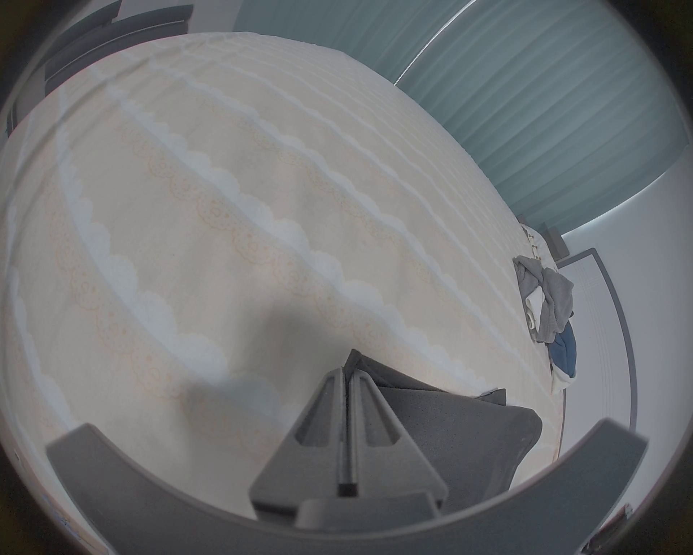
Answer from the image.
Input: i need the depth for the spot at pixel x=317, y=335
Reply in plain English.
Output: It's roughly 0.093 m from the lens.
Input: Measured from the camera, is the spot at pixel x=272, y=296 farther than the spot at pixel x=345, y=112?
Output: No
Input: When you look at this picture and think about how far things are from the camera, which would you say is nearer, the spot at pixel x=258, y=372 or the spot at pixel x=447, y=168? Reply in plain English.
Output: The spot at pixel x=258, y=372 is closer.
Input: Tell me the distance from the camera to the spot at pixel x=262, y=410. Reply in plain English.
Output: 0.068 m from the camera.
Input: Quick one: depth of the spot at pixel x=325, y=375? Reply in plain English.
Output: Somewhere near 0.085 m.
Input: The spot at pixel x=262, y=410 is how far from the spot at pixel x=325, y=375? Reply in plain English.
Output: My estimate is 0.034 m.
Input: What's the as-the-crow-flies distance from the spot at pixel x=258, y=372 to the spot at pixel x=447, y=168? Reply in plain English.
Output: approx 0.467 m
